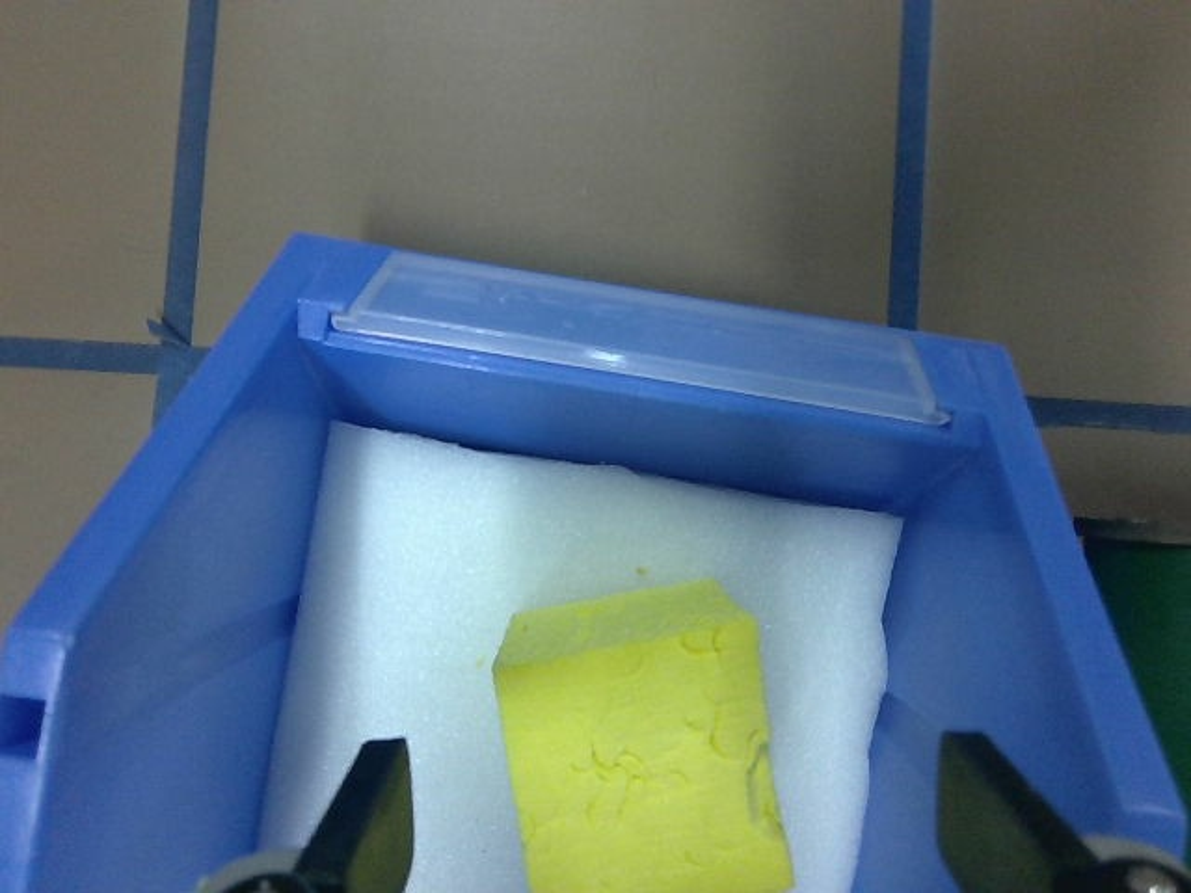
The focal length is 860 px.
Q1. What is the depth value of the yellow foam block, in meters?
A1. Approximately 0.191 m

